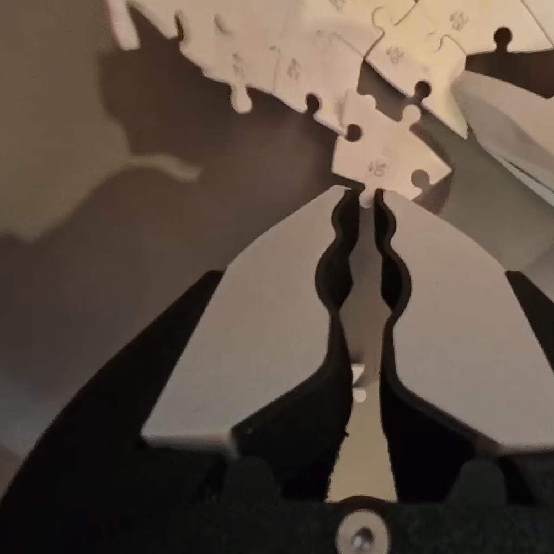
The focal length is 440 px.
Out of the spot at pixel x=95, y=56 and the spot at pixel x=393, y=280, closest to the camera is the spot at pixel x=393, y=280.
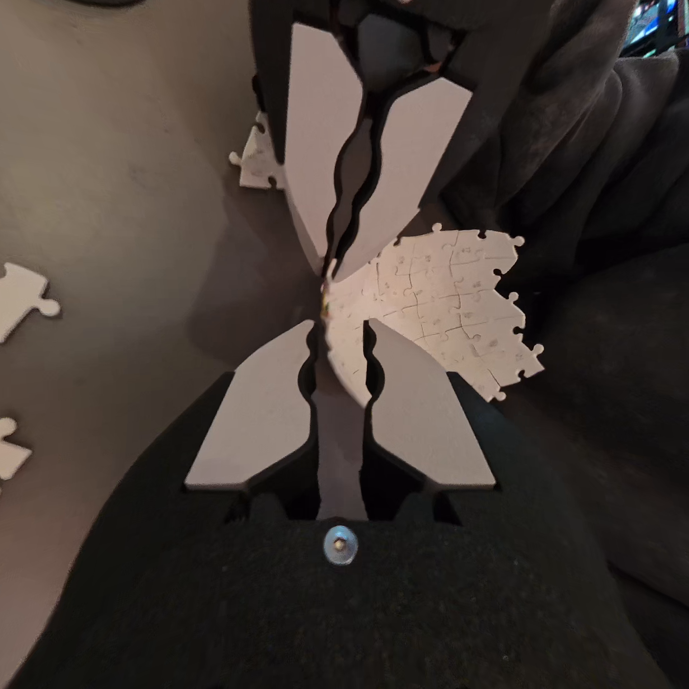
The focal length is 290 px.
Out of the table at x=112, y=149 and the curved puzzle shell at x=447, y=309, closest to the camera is the table.
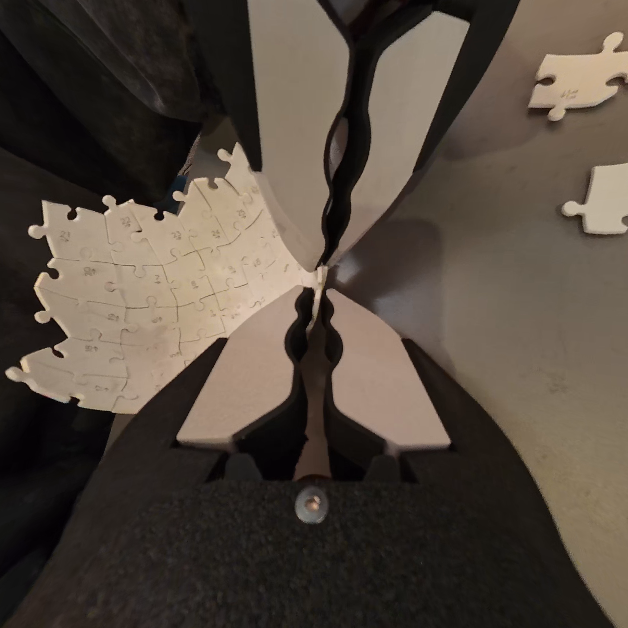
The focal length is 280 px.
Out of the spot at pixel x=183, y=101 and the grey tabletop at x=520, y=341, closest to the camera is the grey tabletop at x=520, y=341.
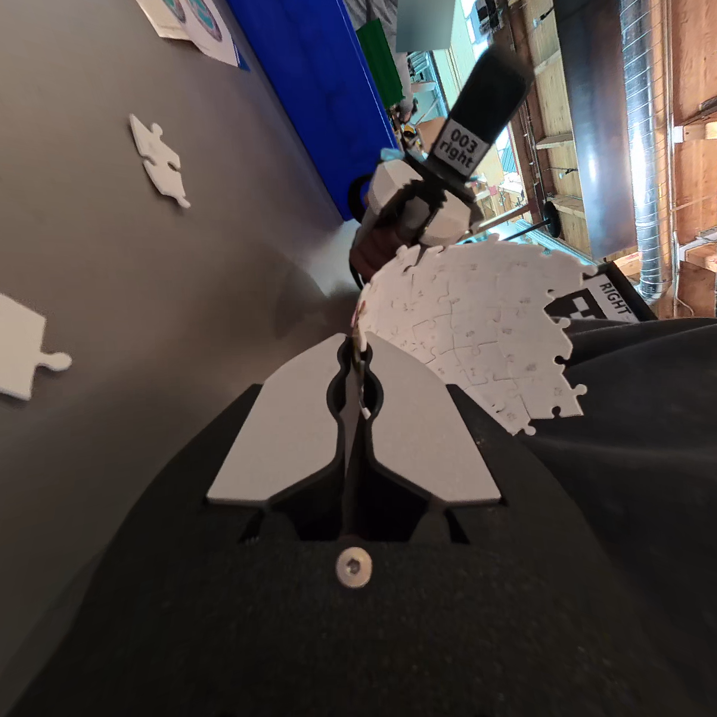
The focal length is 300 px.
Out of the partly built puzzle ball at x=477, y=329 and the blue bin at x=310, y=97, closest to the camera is the partly built puzzle ball.
